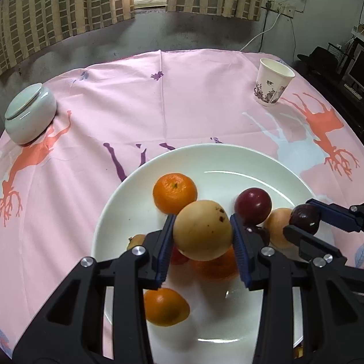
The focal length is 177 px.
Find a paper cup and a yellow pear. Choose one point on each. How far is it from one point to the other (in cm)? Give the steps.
Paper cup: pixel (273, 82), depth ≈ 27.0 cm
Yellow pear: pixel (203, 230), depth ≈ 9.1 cm
Offset across the image ≈ 23.2 cm
Depth offset = 27.0 - 9.1 = 17.9 cm
Straight-line distance = sqrt(offset across the image^2 + depth offset^2) = sqrt(23.2^2 + 17.9^2) = 29.3 cm
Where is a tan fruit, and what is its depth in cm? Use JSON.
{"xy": [277, 226], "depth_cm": 16.2}
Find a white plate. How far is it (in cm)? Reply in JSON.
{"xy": [225, 160], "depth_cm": 21.0}
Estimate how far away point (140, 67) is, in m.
0.354
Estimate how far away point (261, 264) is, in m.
0.071
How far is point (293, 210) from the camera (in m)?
0.135
